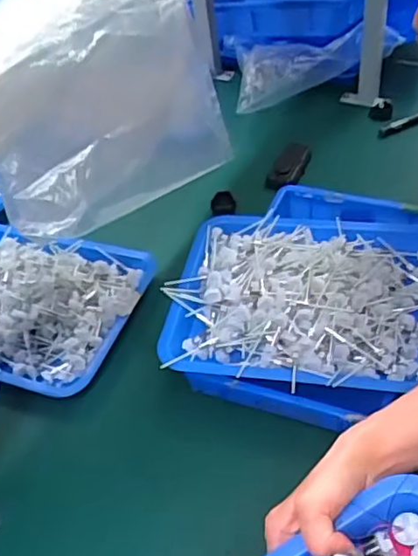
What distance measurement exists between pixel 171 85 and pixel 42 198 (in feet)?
0.487

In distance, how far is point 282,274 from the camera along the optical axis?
66.8 centimetres

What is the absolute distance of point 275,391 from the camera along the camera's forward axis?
2.054 feet

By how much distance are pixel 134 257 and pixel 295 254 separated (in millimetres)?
265

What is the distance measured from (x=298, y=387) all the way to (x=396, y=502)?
236mm

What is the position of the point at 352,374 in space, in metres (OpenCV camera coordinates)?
(0.151, 0.102, 0.599)

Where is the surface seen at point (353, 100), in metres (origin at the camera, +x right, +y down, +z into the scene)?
(0.281, -0.334, 1.183)

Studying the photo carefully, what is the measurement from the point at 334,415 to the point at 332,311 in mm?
114

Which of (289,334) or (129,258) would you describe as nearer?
(289,334)

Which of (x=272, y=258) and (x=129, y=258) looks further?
(x=129, y=258)

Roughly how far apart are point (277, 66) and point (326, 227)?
482mm

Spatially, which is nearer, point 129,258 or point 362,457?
point 362,457

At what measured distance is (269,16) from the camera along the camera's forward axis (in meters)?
1.219

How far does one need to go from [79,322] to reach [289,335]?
0.957ft

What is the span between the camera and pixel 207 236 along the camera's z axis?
792 mm

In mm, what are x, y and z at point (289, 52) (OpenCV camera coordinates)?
(152, -407, 1158)

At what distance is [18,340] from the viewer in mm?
772

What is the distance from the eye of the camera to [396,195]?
3.700 feet

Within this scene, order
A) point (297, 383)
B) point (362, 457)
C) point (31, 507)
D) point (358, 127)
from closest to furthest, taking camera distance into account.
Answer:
point (362, 457)
point (297, 383)
point (31, 507)
point (358, 127)

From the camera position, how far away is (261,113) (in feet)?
3.690

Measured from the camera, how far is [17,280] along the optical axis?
0.804m

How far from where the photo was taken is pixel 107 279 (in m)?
0.829

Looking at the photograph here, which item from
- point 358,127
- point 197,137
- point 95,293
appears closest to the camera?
point 197,137
